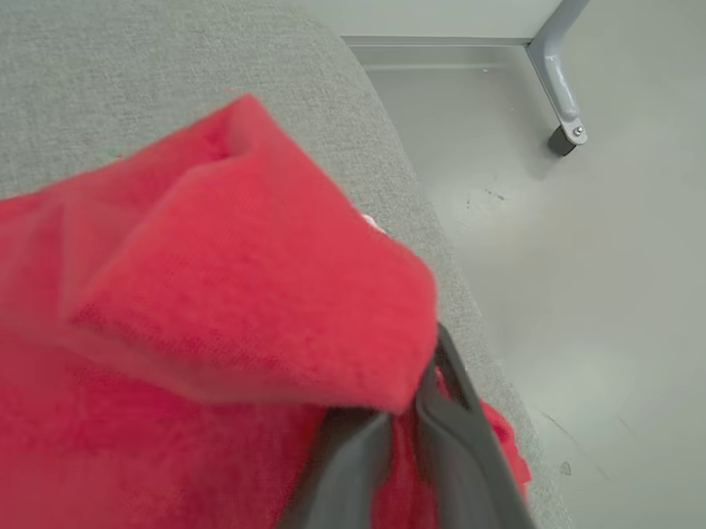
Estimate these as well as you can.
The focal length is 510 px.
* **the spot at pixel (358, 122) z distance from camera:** 12.7 in
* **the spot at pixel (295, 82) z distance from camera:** 12.5 in
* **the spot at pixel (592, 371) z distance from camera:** 25.9 in
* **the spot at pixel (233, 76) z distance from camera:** 11.9 in
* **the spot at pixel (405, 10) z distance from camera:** 28.3 in
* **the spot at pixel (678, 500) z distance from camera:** 23.4 in
